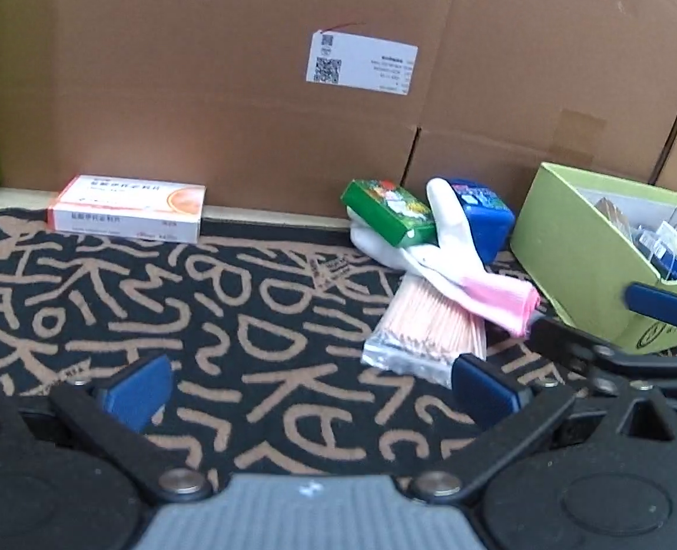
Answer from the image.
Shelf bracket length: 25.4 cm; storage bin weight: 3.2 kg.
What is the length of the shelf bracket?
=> 25.4 cm
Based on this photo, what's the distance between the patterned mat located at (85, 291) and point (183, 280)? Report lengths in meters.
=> 0.064
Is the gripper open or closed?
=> The gripper is open, with its two fingers spread apart.
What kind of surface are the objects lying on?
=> They are on a dark mat covered in tan letters.
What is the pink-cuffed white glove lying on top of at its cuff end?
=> Its cuff end lies on a clear bag of thin wooden sticks.
